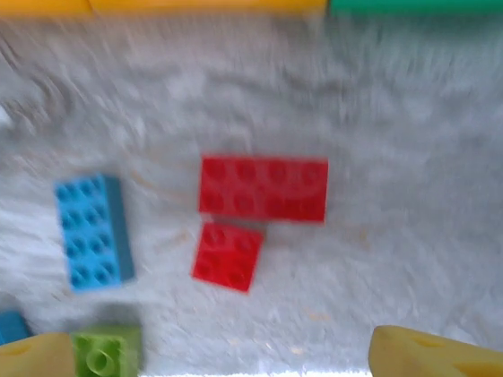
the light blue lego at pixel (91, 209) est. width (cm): 3.4
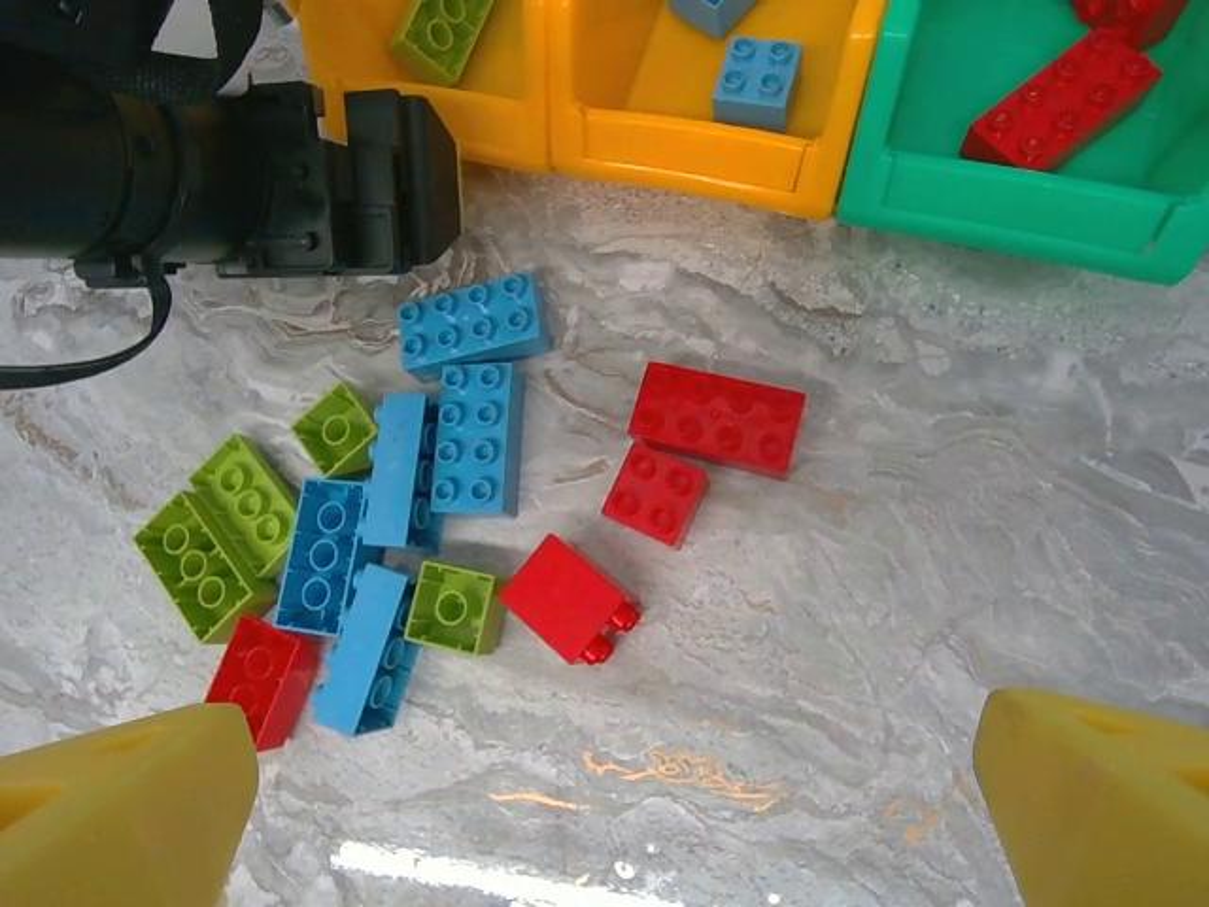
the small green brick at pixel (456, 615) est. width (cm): 3.6
